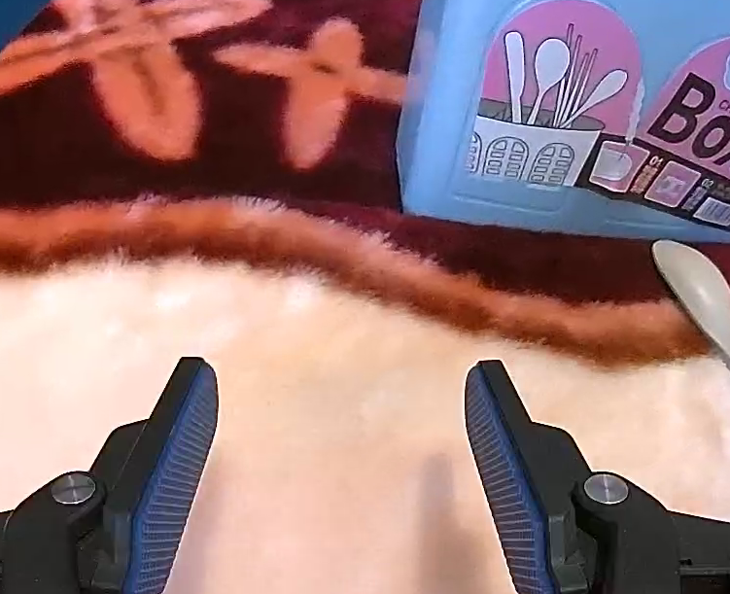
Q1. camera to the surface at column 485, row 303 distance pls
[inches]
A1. 7.5 inches.

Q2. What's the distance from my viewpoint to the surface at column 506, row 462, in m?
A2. 0.092 meters.

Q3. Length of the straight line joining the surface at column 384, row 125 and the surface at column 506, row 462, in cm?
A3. 17.8 centimeters.

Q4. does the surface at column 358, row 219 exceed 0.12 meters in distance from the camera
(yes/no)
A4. Yes.

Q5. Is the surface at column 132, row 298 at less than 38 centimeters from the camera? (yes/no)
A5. Yes.

